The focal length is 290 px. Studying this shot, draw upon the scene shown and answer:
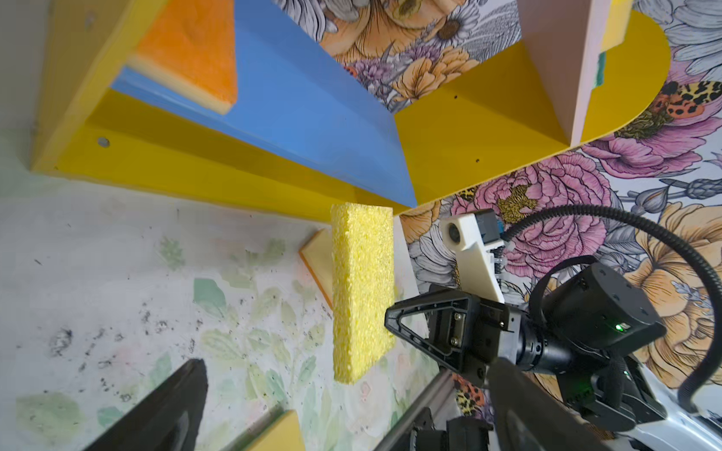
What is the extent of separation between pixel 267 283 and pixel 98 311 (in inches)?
7.17

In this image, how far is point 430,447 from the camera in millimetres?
537

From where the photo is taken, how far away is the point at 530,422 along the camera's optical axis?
8.1 cm

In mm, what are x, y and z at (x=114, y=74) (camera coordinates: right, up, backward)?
(-146, 84, -161)

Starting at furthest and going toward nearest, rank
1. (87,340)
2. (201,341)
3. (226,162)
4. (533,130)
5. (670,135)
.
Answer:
(670,135) > (533,130) > (226,162) > (201,341) > (87,340)

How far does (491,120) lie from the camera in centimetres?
51.3

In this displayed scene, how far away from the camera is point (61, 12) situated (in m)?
0.23

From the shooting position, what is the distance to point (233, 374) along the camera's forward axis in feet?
1.06

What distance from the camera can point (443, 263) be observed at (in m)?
0.89

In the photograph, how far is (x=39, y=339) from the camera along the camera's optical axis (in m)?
0.21

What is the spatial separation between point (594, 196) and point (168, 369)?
879 millimetres

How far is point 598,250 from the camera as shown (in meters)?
0.70

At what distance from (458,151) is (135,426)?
0.56m

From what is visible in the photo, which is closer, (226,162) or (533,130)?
(226,162)

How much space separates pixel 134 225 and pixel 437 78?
2.702ft

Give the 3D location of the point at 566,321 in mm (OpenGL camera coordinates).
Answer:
(186, -81, -276)

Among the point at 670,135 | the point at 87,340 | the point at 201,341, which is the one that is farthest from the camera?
the point at 670,135

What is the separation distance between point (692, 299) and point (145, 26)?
3.122 ft

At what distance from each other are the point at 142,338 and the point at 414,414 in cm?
53.6

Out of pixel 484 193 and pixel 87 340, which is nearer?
pixel 87 340

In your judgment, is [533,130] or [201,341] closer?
[201,341]

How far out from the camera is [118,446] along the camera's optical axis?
6.2cm

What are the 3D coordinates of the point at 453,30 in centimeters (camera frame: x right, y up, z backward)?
(22.0, 43.9, -68.4)
